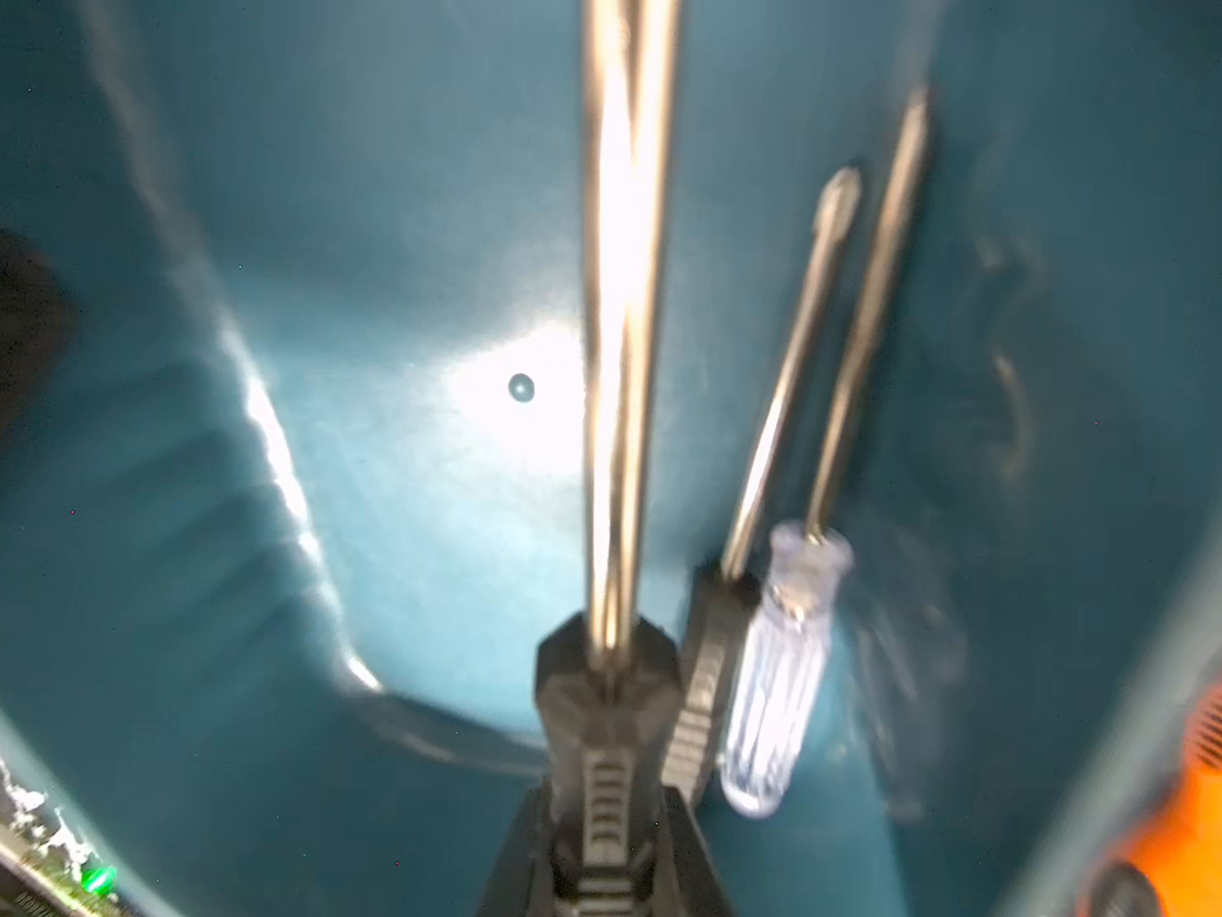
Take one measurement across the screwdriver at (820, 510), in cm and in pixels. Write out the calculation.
Real span ≈ 14.3 cm
Opposite edges: (746, 814), (923, 88)
Span in the image = √((923 − 746)² + (814 − 88)²) = 747 px
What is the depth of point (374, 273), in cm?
10.5
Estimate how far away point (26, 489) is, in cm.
8.8
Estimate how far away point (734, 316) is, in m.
0.10
